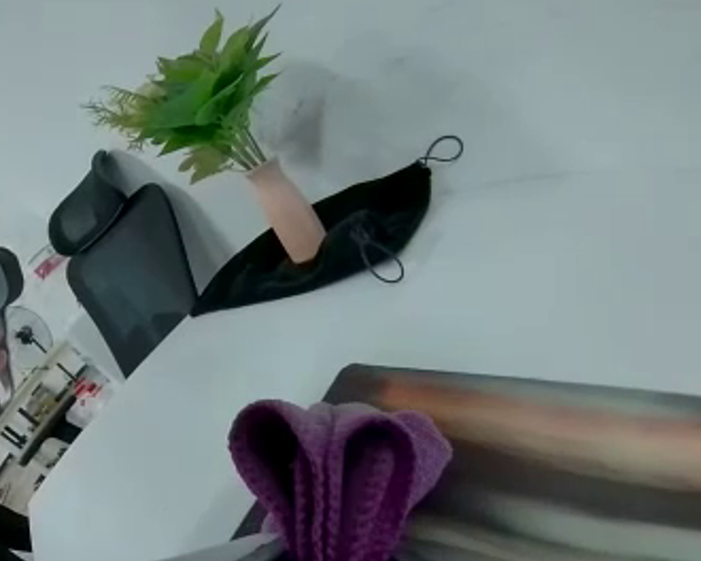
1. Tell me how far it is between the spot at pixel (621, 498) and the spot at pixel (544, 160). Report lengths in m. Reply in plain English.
Measured in 3D, the distance from the spot at pixel (621, 498) to the spot at pixel (544, 160) is 0.369 metres.
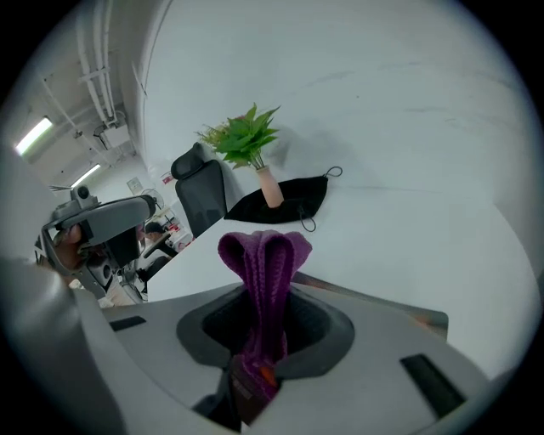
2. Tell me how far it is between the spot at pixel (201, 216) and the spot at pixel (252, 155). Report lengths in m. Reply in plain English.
Measured in 3D, the distance from the spot at pixel (201, 216) to the spot at pixel (252, 155) is 0.712 metres.
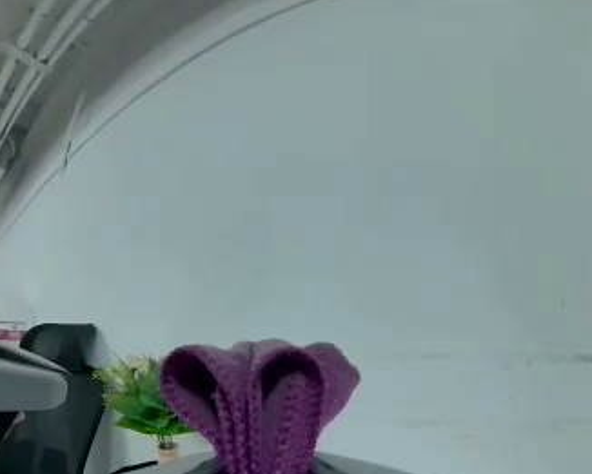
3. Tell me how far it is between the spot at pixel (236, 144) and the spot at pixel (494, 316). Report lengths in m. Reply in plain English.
Measured in 3D, the distance from the spot at pixel (236, 144) to the spot at pixel (494, 316) is 0.680 metres.
